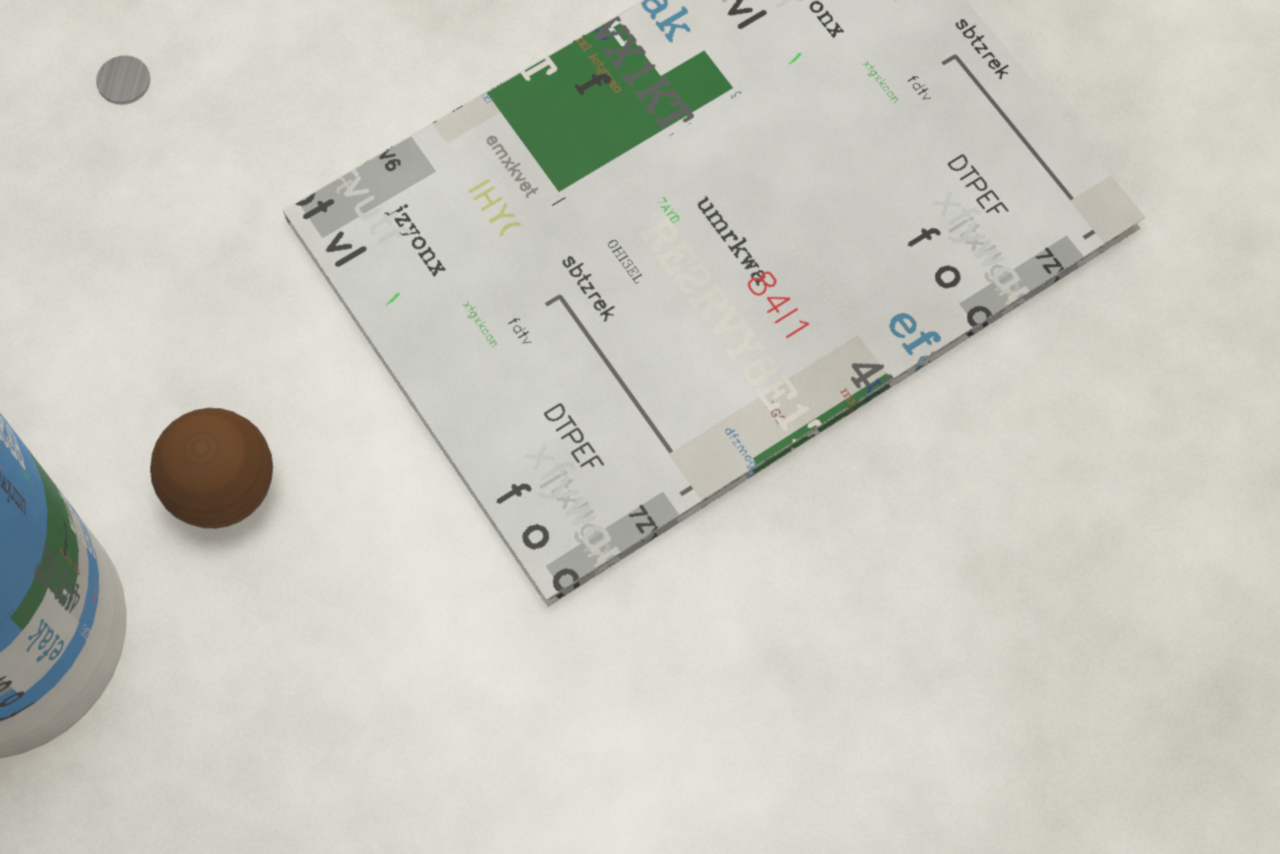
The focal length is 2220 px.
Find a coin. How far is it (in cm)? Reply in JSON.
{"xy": [123, 80], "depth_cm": 80.1}
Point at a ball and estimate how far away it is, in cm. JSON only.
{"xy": [211, 468], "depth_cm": 71.1}
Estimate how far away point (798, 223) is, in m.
0.773
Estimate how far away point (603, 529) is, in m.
0.734
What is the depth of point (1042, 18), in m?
0.812
